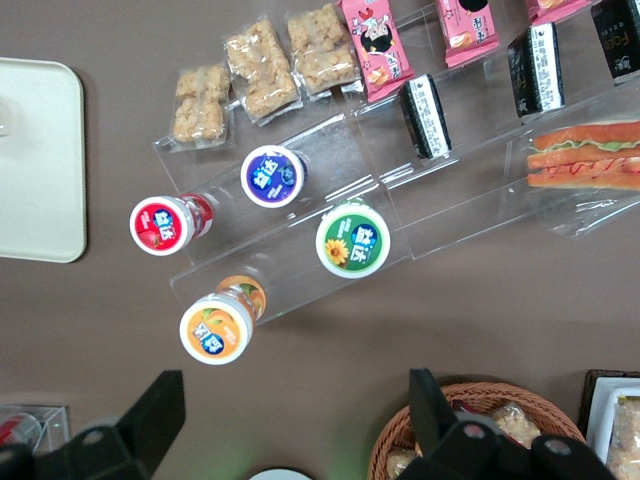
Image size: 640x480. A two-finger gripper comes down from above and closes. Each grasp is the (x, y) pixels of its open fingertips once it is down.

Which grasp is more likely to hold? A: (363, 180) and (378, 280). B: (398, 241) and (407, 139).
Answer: A

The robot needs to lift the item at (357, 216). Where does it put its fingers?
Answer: [[306, 239], [399, 230]]

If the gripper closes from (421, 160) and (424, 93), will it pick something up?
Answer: No

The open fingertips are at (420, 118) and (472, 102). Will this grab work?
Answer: No

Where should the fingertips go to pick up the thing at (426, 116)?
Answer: [[398, 135], [449, 118]]

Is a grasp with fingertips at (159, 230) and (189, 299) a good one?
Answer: No

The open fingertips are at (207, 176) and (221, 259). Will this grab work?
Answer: No

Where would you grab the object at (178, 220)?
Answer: [[160, 185], [185, 258]]

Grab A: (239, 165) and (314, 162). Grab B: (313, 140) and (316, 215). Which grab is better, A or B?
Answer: A

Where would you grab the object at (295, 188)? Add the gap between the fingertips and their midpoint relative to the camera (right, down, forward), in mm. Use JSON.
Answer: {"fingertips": [[274, 136], [279, 215]], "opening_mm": 74, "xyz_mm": [-45, -61, 367]}

